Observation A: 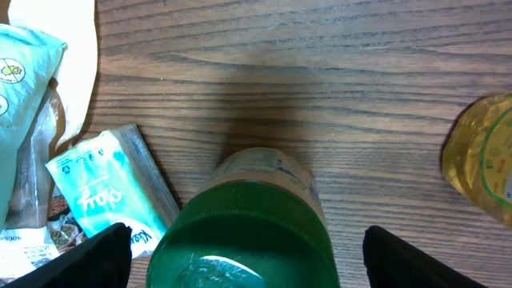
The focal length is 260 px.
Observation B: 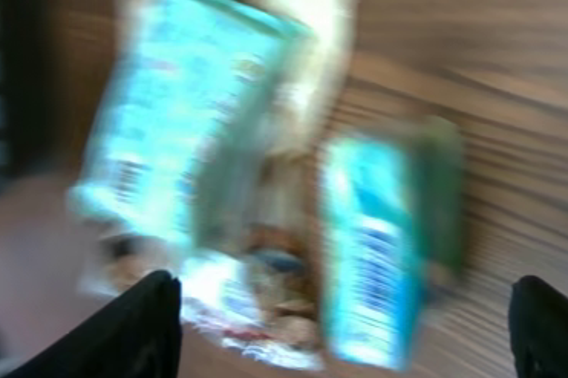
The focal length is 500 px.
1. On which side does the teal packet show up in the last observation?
right
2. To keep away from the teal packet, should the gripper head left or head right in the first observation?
right
